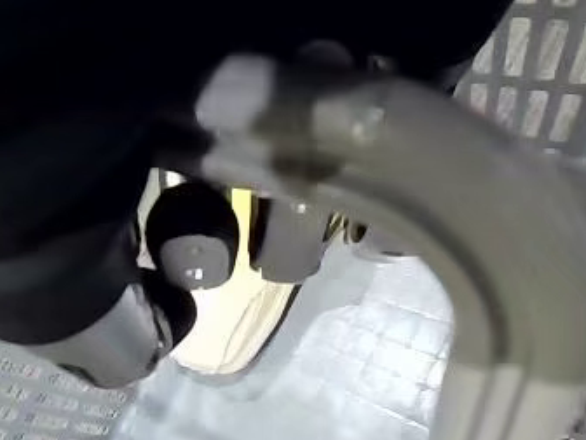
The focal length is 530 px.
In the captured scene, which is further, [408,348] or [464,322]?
[408,348]

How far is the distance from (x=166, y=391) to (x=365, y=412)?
0.147 metres

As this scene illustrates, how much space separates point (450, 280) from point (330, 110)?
0.023 metres

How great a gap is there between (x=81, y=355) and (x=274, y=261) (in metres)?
0.048

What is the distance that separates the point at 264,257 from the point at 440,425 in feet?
0.167

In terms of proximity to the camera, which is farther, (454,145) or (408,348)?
(408,348)

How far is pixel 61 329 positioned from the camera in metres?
0.075

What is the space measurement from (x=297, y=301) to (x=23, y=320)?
32.5cm

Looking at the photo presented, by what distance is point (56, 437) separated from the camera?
0.319 meters

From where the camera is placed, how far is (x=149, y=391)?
0.383 metres

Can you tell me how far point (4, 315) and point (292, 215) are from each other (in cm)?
6.1

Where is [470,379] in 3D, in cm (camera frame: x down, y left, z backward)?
(2.1, -2.2, -7.0)

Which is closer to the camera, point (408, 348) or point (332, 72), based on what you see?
point (332, 72)

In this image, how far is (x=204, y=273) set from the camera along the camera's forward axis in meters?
0.109

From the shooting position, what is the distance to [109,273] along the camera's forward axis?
0.073m

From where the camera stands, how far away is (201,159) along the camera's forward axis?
0.063 m

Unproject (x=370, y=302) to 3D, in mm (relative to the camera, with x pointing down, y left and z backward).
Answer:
(59, -54, -383)

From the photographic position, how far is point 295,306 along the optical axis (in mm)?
387

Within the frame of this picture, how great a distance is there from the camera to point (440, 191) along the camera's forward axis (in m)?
0.056

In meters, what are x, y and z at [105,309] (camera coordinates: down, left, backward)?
(0.014, 0.029, -0.078)

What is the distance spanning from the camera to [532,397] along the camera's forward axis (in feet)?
0.225
